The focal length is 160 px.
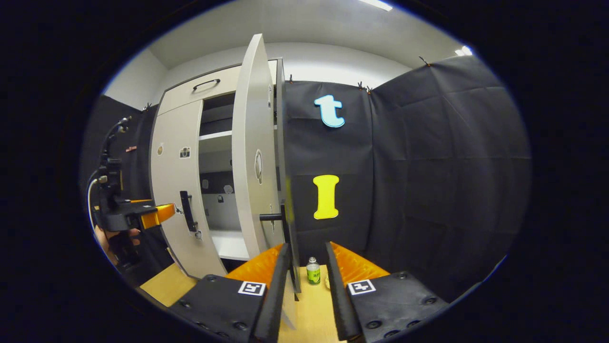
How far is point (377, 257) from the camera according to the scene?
2.716 feet

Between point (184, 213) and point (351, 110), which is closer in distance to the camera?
point (184, 213)

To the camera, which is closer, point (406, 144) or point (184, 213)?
point (184, 213)

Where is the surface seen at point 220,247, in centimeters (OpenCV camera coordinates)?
(-32.9, 31.5, 46.3)

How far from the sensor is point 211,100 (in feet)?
1.214

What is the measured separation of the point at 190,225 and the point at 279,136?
377 millimetres

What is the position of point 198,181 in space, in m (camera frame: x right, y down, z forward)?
(-0.303, 0.019, 0.357)

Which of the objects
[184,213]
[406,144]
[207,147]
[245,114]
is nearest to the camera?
[245,114]

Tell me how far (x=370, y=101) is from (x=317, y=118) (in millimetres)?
466

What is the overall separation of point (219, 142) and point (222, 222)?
1.505ft

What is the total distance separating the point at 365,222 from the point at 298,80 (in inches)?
46.79

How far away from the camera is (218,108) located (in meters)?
0.451

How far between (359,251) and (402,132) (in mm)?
941

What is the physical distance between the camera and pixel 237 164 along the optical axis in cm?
14.1

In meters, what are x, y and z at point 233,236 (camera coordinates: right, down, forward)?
(-0.319, 0.307, 0.577)

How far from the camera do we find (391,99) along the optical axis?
745 mm

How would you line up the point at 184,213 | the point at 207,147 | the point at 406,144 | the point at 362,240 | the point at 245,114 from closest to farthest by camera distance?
the point at 245,114, the point at 184,213, the point at 207,147, the point at 406,144, the point at 362,240

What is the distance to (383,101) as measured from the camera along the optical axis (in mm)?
810

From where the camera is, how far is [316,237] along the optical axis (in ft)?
2.911

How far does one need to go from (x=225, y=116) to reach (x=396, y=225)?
43.11 inches

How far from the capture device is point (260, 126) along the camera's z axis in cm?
21.9

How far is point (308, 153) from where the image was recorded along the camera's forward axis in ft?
2.792

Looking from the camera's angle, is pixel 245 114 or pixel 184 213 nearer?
pixel 245 114
